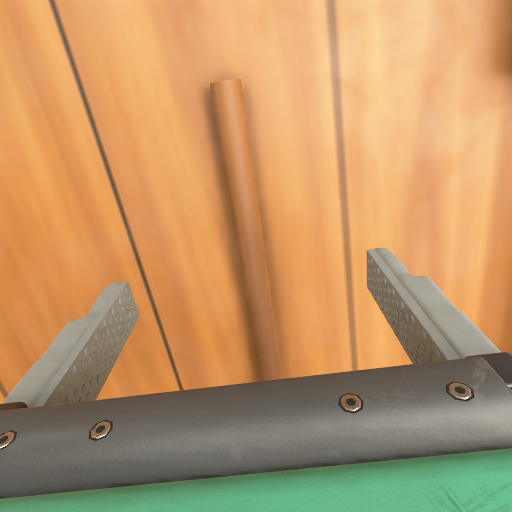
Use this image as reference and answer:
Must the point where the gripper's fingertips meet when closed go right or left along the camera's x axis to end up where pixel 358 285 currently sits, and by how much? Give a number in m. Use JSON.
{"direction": "right", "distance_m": 0.071}

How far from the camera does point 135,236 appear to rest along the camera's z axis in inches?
8.30

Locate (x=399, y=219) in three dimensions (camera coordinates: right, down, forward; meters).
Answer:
(0.087, -0.022, 0.209)

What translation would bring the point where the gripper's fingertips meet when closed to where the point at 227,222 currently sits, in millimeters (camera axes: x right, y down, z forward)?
(-13, -33, 44)

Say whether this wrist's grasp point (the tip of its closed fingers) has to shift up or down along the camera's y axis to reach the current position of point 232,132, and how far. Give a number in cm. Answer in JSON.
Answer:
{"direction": "up", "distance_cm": 7.5}

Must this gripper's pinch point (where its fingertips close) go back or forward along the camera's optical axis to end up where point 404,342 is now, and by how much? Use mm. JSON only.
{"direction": "back", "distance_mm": 42}

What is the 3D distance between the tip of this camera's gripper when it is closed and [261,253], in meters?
0.039

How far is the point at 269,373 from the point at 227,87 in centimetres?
17.2

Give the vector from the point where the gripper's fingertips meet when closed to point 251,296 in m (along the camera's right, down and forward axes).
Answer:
(0.001, 0.011, 0.044)

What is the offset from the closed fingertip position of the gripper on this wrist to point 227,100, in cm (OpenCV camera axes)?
(-1.0, -8.8, 0.2)

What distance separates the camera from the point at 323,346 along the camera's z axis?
0.246 meters

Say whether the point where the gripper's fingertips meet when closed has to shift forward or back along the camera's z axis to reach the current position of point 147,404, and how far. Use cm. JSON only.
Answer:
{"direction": "back", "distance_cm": 9.0}

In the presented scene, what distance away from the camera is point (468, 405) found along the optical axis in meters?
0.063

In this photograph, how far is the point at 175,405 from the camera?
73 mm

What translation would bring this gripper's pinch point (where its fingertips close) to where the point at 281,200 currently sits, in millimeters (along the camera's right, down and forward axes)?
(19, -46, 39)

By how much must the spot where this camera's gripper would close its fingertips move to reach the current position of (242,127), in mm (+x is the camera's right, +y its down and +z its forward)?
(-3, -78, 9)

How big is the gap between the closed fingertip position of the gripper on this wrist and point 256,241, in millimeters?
38

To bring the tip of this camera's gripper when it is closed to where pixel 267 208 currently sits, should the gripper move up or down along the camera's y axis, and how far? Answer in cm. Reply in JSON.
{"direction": "up", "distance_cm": 4.1}
